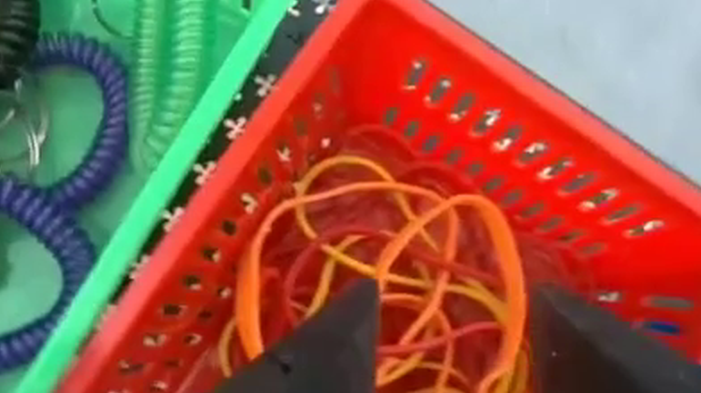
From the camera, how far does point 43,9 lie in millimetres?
166

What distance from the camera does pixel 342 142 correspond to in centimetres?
16.2

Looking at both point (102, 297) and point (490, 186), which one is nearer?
point (102, 297)

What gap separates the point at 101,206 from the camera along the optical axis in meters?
0.158

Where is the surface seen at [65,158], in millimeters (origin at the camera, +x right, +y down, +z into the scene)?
(-74, -10, 160)

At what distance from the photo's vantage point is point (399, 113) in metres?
0.155

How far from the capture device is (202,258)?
0.125 m

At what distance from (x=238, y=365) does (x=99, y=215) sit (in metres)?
0.054

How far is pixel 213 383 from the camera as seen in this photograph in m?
0.159

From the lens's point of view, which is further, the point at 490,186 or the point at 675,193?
the point at 490,186

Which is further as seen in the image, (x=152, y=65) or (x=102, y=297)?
(x=152, y=65)

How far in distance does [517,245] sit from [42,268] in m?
0.129

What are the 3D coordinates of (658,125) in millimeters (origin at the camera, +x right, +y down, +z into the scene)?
(649, -149, 1154)

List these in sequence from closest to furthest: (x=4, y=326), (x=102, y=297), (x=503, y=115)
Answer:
(x=102, y=297), (x=503, y=115), (x=4, y=326)

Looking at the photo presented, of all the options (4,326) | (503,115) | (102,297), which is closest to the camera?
(102,297)

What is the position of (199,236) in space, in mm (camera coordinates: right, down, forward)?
(-29, 8, 116)

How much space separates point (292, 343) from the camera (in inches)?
3.04

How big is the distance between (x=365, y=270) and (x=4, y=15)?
0.360 feet

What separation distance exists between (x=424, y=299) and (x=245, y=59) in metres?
0.078

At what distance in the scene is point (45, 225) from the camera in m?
0.147

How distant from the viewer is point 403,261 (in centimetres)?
15.9

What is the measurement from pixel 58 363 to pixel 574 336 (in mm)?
86

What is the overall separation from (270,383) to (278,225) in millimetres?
88
